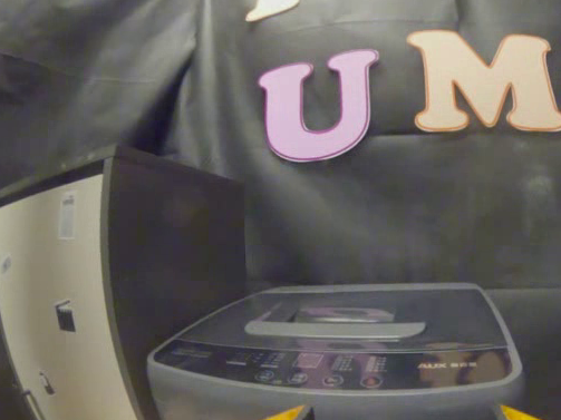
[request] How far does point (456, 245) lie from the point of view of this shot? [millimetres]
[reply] Approx. 655 millimetres
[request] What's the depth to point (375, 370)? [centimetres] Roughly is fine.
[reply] Approx. 27 centimetres
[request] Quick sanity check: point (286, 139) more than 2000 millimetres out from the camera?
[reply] Nope
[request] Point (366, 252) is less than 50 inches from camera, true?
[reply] Yep
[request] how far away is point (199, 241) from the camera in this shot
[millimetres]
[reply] Approx. 516 millimetres
